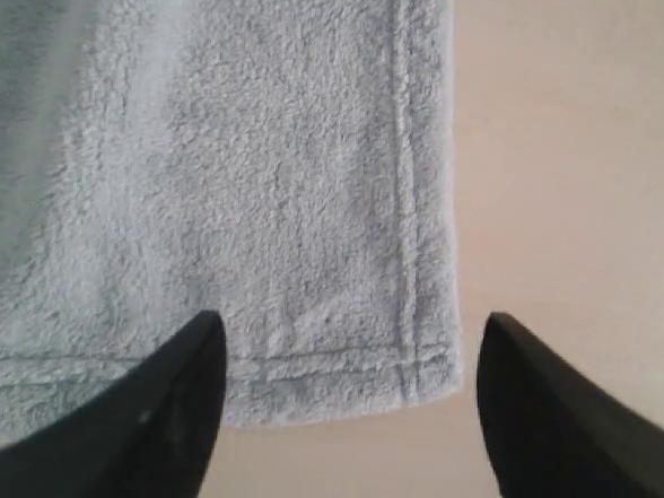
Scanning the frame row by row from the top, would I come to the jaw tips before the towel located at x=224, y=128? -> No.
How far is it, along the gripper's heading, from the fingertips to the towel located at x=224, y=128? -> 0.083 meters.
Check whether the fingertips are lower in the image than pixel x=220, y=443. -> No.
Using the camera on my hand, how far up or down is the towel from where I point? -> Up: 0.030 meters.
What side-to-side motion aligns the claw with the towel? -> Left: 0.044 meters.
